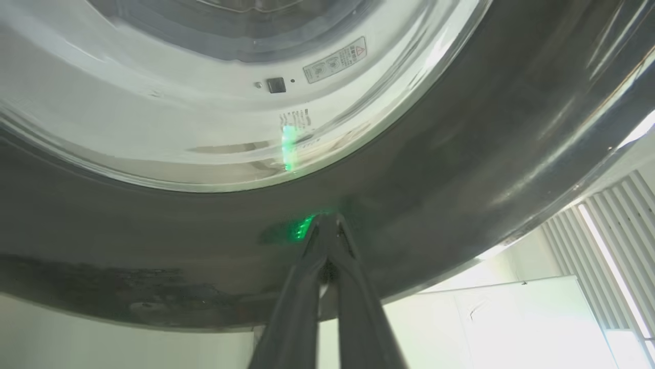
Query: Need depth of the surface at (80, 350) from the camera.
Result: 19.1 in
